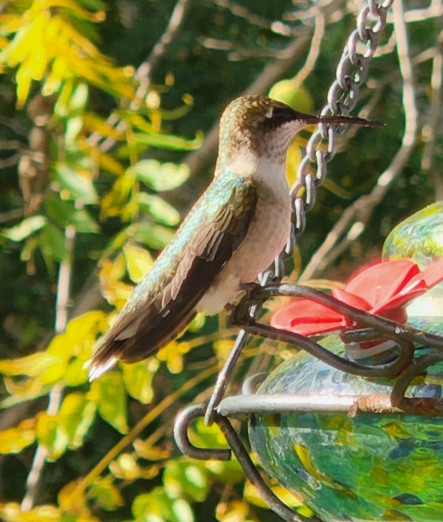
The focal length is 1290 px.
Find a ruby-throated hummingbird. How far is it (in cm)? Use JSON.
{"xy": [216, 233], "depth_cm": 26.0}
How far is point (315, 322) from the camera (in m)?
0.244
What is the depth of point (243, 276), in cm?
26.0
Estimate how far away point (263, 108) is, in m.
0.281
